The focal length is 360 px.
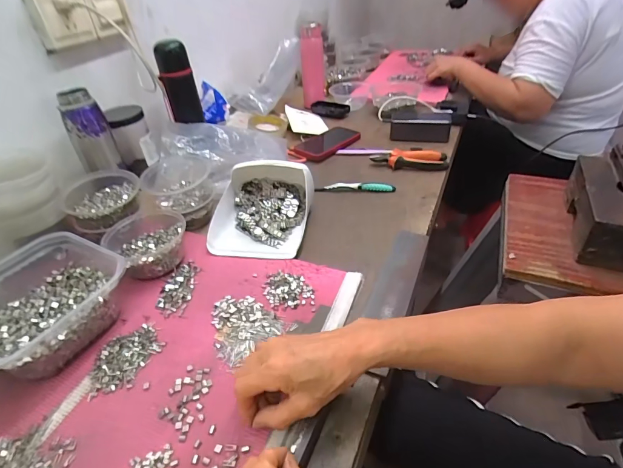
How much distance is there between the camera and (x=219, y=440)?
0.347 m

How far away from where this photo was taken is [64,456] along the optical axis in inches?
13.57

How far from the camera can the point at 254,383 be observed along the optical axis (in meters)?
0.319

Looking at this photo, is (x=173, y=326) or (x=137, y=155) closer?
(x=173, y=326)

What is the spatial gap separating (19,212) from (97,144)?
164mm

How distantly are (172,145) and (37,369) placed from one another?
1.362 ft

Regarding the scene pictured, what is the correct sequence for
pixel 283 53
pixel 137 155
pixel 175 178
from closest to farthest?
pixel 175 178 < pixel 137 155 < pixel 283 53

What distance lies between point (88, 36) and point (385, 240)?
634 mm

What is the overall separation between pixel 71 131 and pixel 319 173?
449 mm

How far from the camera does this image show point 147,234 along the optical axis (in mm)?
568

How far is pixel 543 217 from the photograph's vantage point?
64.2cm

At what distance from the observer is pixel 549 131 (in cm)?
97.2

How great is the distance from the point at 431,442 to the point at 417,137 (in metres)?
0.597

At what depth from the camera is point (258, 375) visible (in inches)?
12.52

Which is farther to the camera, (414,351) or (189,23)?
(189,23)

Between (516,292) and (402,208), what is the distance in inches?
8.59

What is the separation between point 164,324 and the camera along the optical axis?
1.499 ft

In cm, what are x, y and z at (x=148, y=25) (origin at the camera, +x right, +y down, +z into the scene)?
(-35.6, -45.6, 76.3)

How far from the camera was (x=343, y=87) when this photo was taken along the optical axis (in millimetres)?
1076

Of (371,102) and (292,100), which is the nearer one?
(371,102)

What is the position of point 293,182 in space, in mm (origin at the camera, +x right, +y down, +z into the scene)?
(-34, -94, 648)

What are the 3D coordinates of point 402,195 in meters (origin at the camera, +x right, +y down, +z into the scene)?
(0.166, -0.072, 0.661)

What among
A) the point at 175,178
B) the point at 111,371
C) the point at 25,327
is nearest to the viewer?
the point at 111,371
